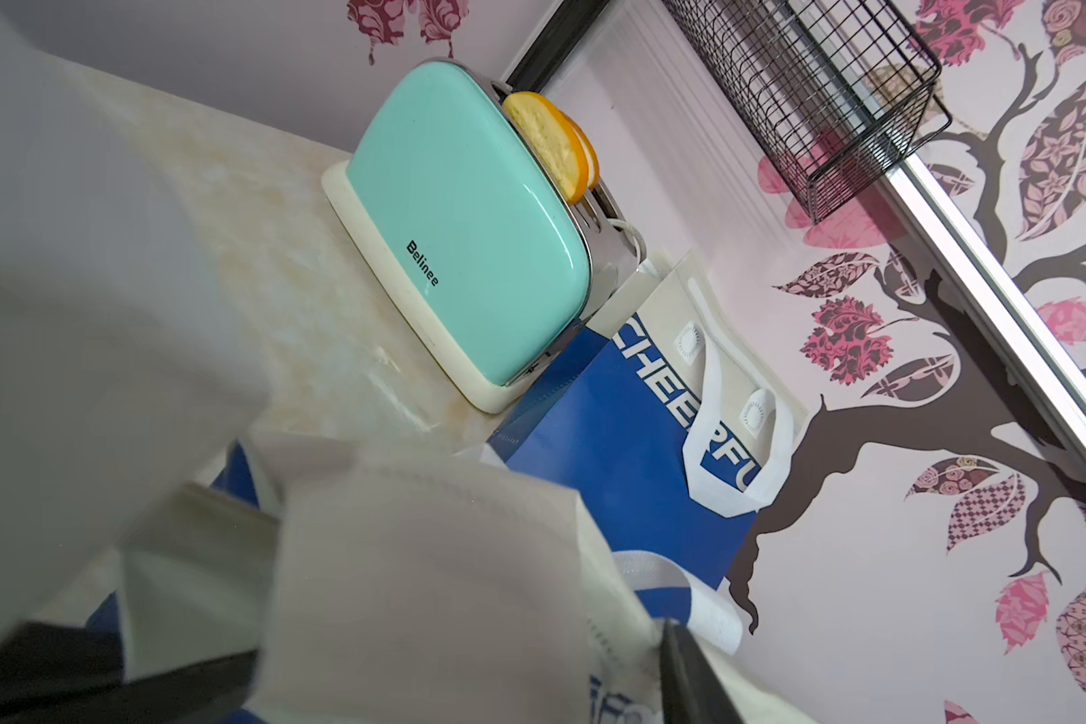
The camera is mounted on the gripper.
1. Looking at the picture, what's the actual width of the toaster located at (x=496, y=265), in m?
around 0.253 m
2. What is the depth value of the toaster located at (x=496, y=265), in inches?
around 15.7 in
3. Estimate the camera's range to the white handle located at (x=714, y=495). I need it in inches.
around 14.0 in
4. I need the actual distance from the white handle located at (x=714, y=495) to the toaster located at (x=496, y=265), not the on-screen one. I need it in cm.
around 25.5 cm
